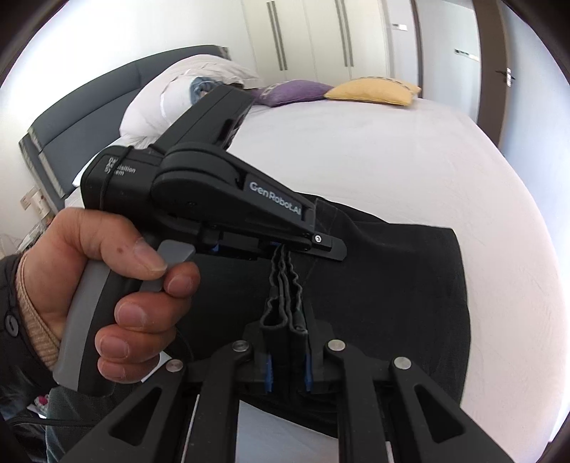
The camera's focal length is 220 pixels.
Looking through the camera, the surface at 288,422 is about 152 mm away.
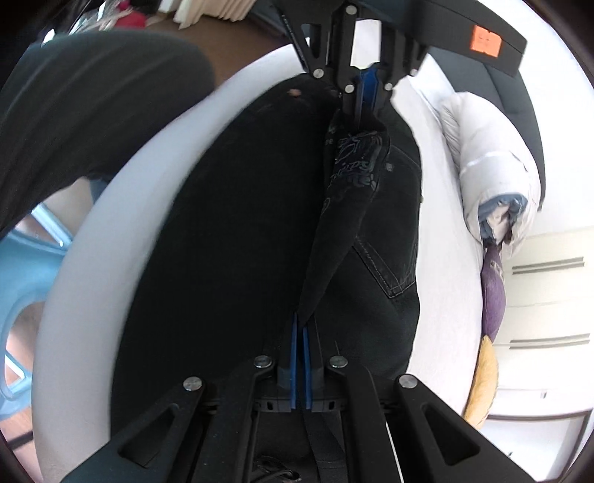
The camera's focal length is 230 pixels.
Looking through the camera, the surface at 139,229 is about 108 mm away.
